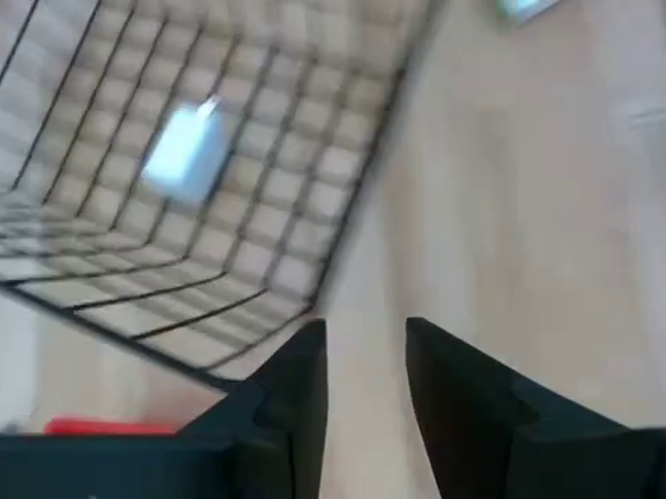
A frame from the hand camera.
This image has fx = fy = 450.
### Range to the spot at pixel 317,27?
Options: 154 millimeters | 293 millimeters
293 millimeters

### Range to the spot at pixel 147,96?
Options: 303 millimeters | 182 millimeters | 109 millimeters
303 millimeters

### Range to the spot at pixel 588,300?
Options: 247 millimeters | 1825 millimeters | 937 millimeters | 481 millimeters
247 millimeters

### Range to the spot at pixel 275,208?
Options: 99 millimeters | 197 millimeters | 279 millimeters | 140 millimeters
279 millimeters

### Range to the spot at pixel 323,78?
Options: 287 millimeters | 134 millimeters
287 millimeters

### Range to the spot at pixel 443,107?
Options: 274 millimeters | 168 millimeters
274 millimeters

